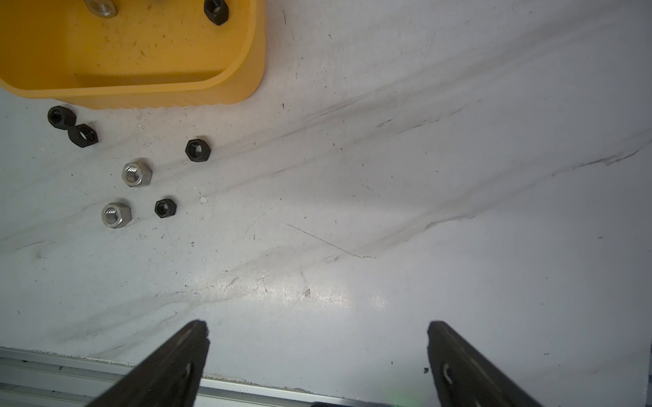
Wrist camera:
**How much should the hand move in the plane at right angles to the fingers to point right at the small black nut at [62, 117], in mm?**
Left 292 millimeters, up 54 millimeters

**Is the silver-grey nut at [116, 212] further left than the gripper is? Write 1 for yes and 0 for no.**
1

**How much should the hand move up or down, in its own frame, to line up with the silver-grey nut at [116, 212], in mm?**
Down 35 millimeters

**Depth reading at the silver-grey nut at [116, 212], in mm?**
257 millimeters

